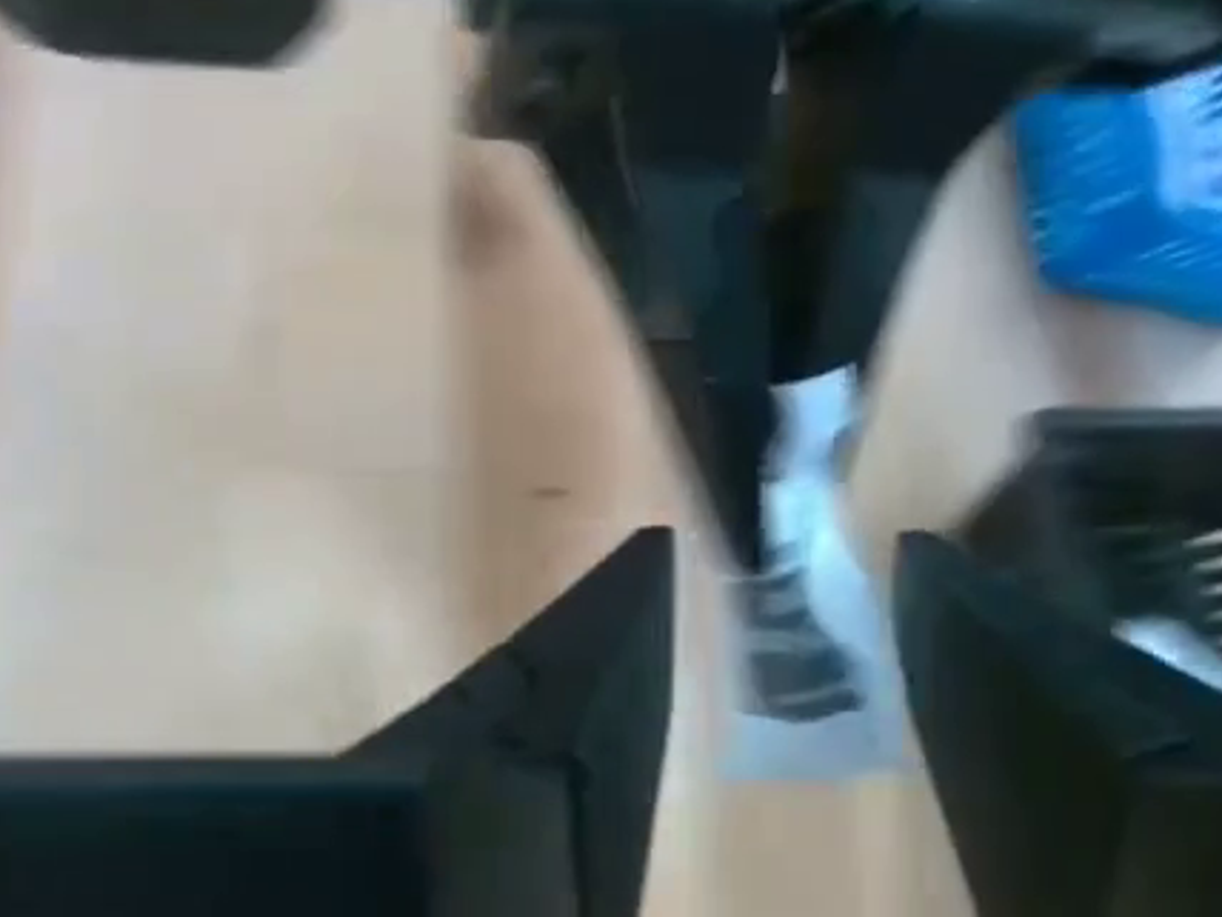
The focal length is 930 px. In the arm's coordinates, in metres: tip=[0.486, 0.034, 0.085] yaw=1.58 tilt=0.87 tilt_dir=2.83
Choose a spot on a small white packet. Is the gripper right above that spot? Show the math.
Small white packet: pixel (815, 669)
Spot straight below the gripper: (707, 607)
Error right in the image ≈ 0.016 m
Error up in the image ≈ -0.008 m
Image right, in the arm's axes = (cos(yaw), sin(yaw)) = (cos(1.58), sin(1.58)) = (-0.009, 1.000)
Image up, in the arm's axes = (-sin(yaw), cos(yaw)) = (-1.000, -0.009)
Move = error right · image right + error up · image up = 0.016 · (-0.009, 1.000) + (-0.008) · (-1.000, -0.009) = (0.008, 0.016) m
Target = tip + move = (0.486, 0.034) + (0.008, 0.016) = (0.494, 0.050) m
Length of the move = √(0.008² + 0.016²) = 0.018 m
Lined up (within 0.02 m)? 0.018 < 0.02, so yes
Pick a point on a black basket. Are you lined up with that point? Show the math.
Black basket: pixel (1189, 515)
Spot straight below the gripper: (707, 607)
Error right in the image ≈ 0.166 m
Error up in the image ≈ 0.053 m
Image right, in the arm's axes = (cos(yaw), sin(yaw)) = (cos(1.58), sin(1.58)) = (-0.009, 1.000)
Image up, in the arm's axes = (-sin(yaw), cos(yaw)) = (-1.000, -0.009)
Move = error right · image right + error up · image up = 0.166 · (-0.009, 1.000) + 0.053 · (-1.000, -0.009) = (-0.054, 0.166) m
Target = tip + move = (0.486, 0.034) + (-0.054, 0.166) = (0.432, 0.200) m
Length of the move = √((-0.054)² + 0.166²) = 0.175 m
Lined up (within 0.02 m)? 0.175 ≥ 0.02, so no
